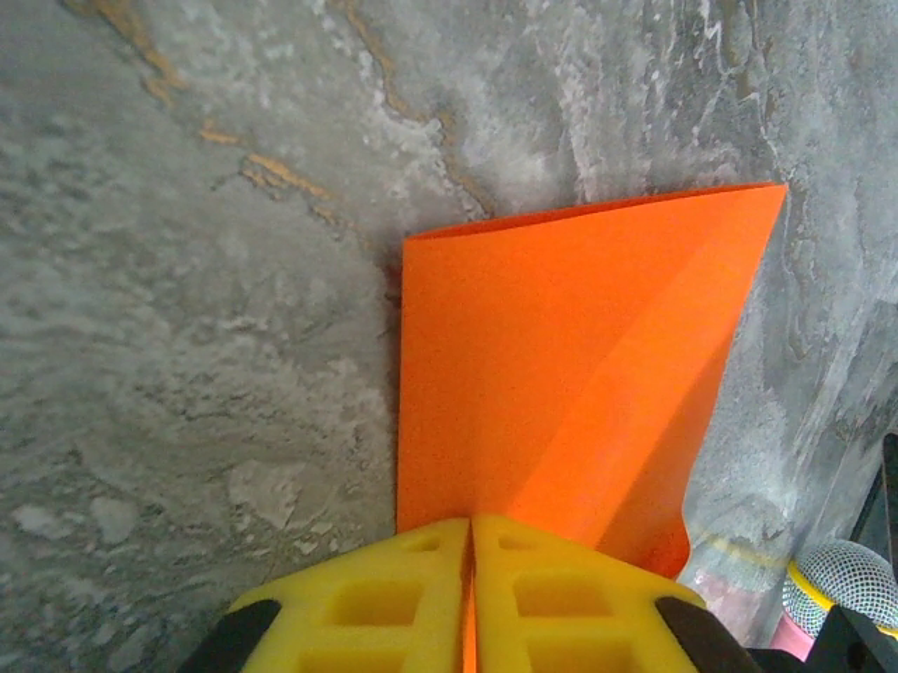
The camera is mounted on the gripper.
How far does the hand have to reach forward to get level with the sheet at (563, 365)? Roughly 1.4 cm ahead of the tips.
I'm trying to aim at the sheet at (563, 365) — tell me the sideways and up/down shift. Roughly 1.7 cm to the right and 2.7 cm up.
